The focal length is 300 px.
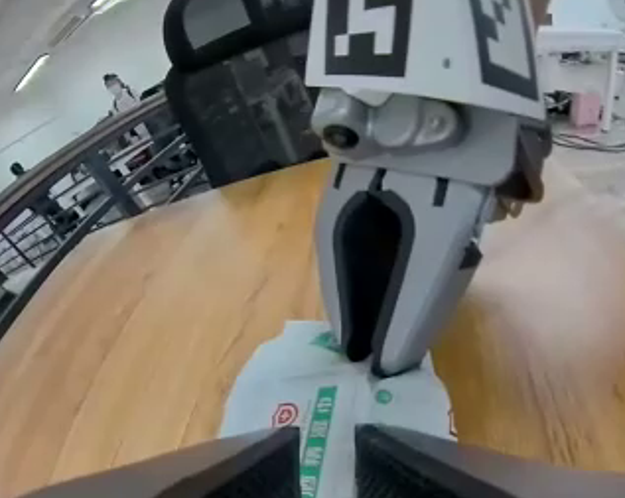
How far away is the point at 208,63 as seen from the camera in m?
0.557

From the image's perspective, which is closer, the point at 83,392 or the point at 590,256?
the point at 590,256

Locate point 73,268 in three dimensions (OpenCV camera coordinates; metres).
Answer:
(-0.537, 0.029, 0.572)

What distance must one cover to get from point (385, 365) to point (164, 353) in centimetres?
22.9

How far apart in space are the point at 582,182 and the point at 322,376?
351mm

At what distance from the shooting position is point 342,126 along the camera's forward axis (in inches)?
5.07

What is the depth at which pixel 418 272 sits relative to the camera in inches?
4.74

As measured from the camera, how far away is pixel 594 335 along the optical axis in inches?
5.51

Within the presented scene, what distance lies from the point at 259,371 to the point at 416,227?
12.6cm

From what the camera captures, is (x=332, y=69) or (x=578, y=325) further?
(x=578, y=325)

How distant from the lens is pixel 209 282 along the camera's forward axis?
0.331 metres

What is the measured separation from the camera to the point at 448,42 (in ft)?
0.264

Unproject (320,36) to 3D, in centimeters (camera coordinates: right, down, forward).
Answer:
(0.3, -9.8, 12.4)

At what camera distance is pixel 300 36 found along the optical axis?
1.640 ft

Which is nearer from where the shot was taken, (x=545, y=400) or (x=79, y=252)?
(x=545, y=400)

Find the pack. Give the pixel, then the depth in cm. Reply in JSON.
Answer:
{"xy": [290, 396], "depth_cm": 14.6}

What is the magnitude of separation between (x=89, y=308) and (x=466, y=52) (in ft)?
1.728

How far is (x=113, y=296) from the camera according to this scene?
0.395 meters
